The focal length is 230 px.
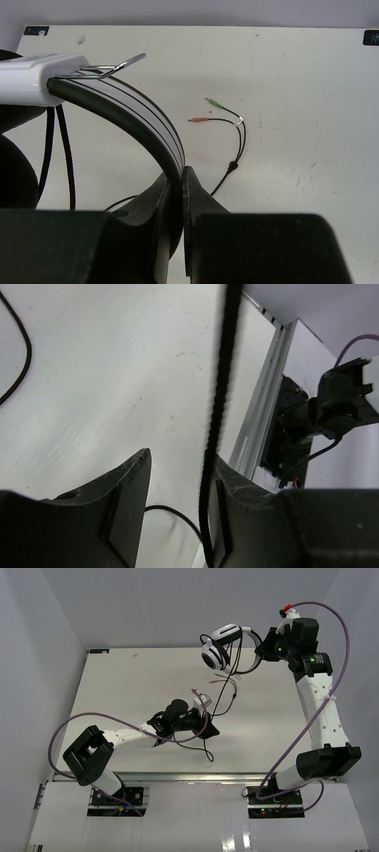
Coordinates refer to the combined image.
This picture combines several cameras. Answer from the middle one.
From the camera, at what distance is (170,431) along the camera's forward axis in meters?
0.305

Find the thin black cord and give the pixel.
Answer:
(216, 402)

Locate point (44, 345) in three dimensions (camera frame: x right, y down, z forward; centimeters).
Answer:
(-15.7, -9.2, 25.7)

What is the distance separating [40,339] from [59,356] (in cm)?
2.6

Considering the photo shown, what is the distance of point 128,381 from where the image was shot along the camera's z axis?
11.63 inches

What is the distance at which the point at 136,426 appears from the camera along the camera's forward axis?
0.933 ft

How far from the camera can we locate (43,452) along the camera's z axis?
230mm

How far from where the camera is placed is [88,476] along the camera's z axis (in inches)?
9.59

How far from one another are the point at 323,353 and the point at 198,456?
1.520 ft

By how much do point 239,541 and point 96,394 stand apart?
25.1cm

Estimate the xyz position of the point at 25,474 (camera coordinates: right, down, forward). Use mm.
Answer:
(-151, 44, 218)

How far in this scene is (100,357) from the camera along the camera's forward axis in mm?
286

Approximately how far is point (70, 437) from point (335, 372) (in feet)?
1.147

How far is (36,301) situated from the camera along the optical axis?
0.266 m

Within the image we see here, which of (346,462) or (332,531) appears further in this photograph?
(346,462)

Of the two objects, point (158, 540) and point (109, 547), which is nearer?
point (109, 547)

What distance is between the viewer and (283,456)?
0.393 meters

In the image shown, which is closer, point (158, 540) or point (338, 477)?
point (158, 540)
